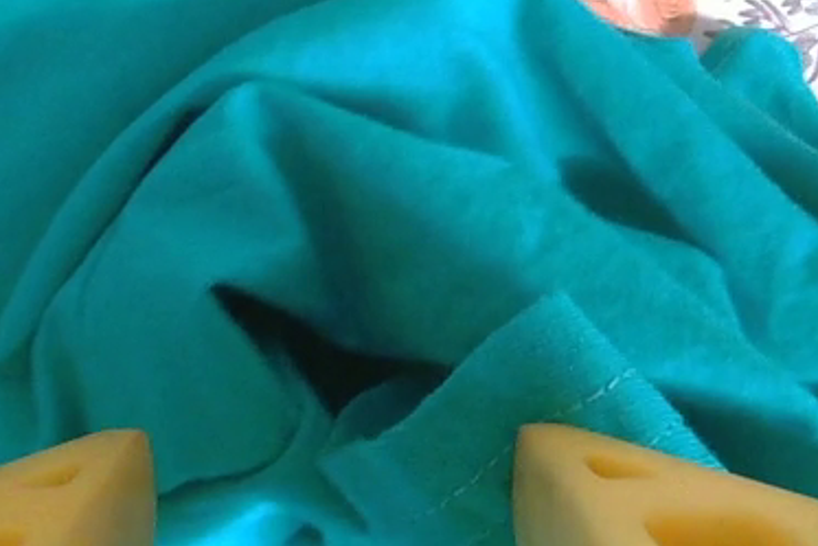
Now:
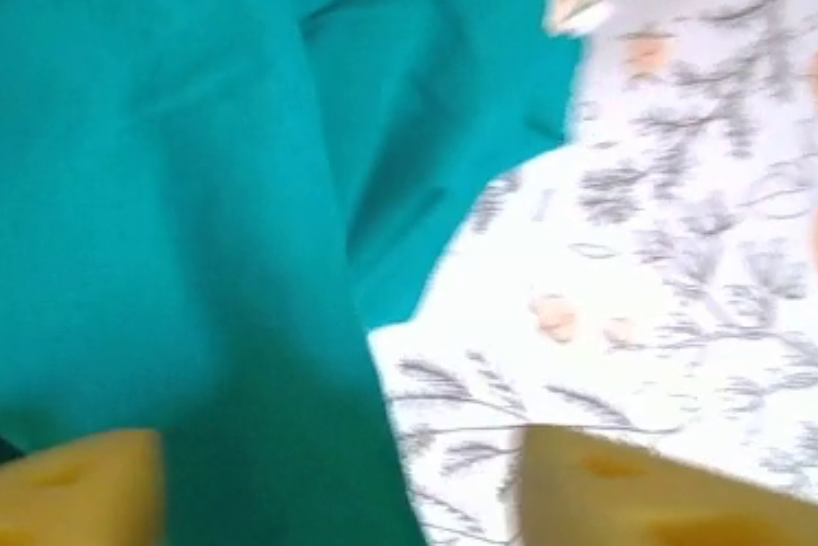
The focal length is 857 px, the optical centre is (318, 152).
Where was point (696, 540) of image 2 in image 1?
on the gripper
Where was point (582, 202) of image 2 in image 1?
out of view
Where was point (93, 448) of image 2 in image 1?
on the gripper
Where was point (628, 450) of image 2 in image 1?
on the gripper
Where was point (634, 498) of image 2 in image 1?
on the gripper
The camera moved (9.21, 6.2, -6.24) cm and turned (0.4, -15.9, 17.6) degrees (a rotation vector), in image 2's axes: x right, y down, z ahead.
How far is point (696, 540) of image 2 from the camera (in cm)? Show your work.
Match in image 1: it moves with the camera, so can't triangulate
Depth ≈ 7.2 cm
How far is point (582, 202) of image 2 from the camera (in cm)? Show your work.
Match in image 1: out of view, so can't triangulate
Depth ≈ 24.3 cm
